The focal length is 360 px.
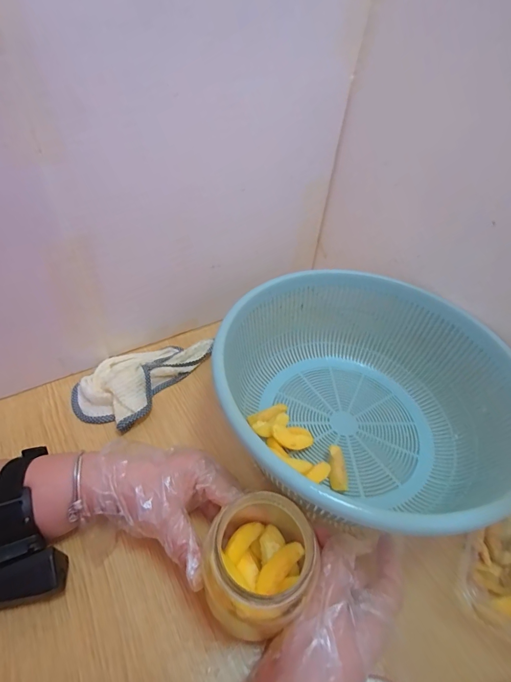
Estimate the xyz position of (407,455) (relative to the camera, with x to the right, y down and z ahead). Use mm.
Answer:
(178, 134, 417)

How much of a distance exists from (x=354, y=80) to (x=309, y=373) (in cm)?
37.1

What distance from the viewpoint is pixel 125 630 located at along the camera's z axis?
0.958 feet

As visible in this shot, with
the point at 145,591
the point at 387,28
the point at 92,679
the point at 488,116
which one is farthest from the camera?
the point at 488,116

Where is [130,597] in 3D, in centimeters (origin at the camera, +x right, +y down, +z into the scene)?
(-10.8, 22.1, 30.7)

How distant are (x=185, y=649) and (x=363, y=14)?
636mm

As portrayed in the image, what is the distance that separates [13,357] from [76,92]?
0.354 meters

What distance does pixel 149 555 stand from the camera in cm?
32.9

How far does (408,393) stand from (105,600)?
1.344 ft

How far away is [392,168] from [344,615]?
54.6cm

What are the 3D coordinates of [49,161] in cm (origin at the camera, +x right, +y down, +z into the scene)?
(-18.2, -15.9, 31.6)

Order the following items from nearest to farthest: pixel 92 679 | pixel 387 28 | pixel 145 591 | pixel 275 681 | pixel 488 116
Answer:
pixel 275 681 → pixel 92 679 → pixel 145 591 → pixel 387 28 → pixel 488 116

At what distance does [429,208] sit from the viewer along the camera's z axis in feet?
1.859

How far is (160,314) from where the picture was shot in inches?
19.52

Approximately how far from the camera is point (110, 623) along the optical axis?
29.4 centimetres

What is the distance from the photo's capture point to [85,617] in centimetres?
29.5

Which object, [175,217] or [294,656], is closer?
[294,656]

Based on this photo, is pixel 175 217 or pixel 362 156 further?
pixel 362 156

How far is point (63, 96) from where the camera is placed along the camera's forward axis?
0.951ft

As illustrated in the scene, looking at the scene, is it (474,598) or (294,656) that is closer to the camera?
(294,656)

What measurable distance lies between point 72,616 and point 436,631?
30.6cm

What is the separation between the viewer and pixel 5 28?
0.788ft

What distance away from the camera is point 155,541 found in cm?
33.7
